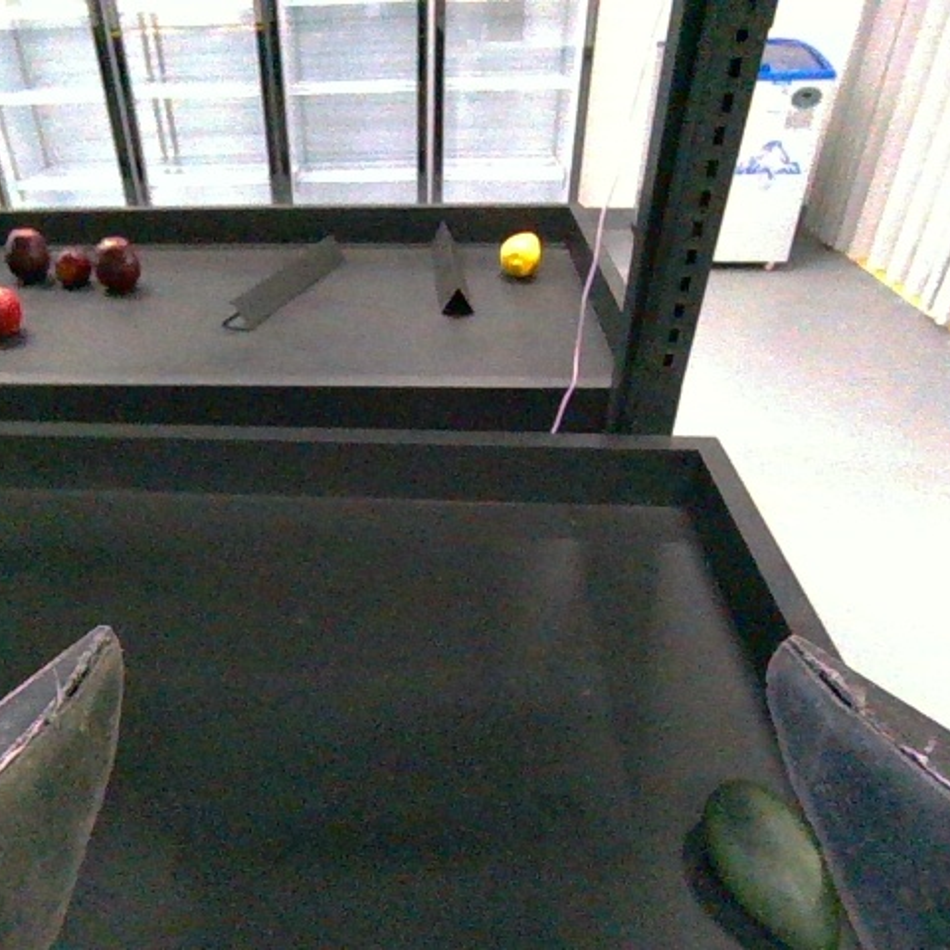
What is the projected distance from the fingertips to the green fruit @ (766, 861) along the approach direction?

20.2 centimeters

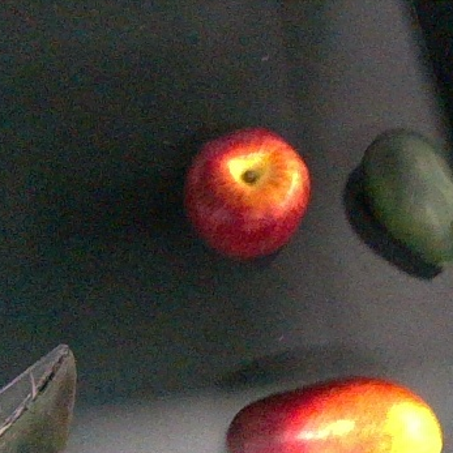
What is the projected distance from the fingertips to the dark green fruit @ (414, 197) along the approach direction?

23.1 centimeters

